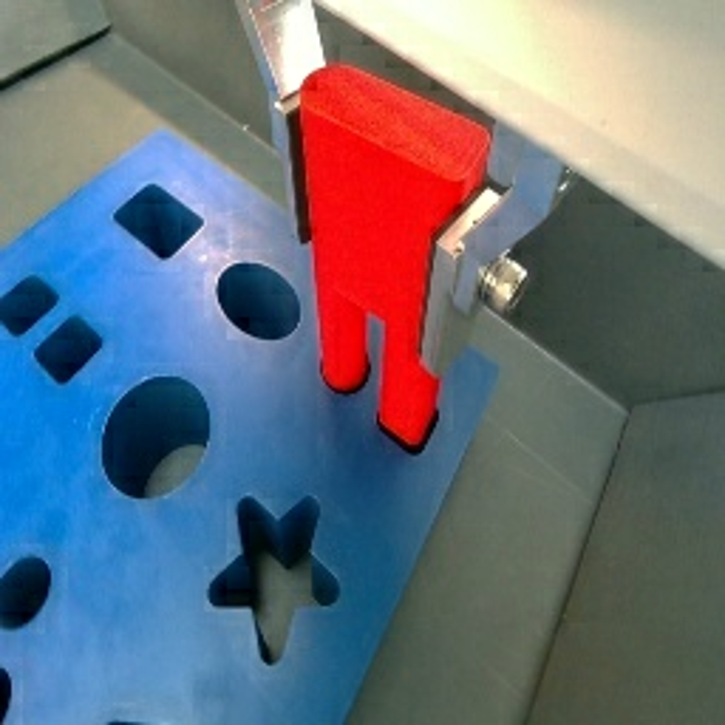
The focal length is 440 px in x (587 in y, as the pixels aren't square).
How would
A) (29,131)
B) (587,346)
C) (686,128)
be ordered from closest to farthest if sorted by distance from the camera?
(686,128) → (587,346) → (29,131)

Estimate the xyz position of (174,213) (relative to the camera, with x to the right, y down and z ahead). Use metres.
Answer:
(-0.103, -0.064, 0.253)

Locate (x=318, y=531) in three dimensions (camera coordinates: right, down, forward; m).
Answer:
(-0.014, 0.049, 0.171)

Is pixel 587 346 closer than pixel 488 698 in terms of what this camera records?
No

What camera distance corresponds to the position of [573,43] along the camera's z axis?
0.07 meters

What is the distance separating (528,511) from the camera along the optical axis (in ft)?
0.76

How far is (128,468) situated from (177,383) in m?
0.04

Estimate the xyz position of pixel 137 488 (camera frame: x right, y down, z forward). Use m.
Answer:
(-0.106, 0.046, 0.214)

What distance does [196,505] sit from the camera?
0.17m

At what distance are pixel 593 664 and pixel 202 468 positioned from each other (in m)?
0.17

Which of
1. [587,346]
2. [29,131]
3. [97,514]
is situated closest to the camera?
[97,514]

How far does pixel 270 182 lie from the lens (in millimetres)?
331

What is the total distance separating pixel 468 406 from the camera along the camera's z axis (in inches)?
7.91

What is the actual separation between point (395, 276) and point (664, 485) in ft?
0.58

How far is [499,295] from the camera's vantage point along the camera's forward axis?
0.10 metres

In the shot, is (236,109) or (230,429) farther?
(236,109)

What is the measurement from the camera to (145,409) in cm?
20.3

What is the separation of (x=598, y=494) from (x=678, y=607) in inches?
2.57

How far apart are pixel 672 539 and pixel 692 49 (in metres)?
0.19

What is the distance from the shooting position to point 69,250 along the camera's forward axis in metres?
0.22

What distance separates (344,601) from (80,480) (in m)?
0.11

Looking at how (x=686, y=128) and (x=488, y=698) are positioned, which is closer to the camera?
(x=686, y=128)

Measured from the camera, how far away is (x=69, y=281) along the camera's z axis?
0.21 meters
